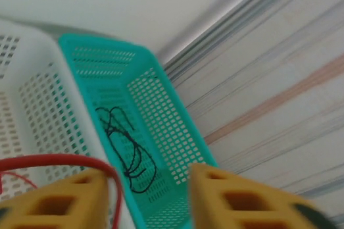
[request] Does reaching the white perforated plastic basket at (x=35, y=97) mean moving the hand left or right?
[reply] left
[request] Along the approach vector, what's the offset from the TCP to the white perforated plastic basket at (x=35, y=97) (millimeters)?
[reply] about 263 mm
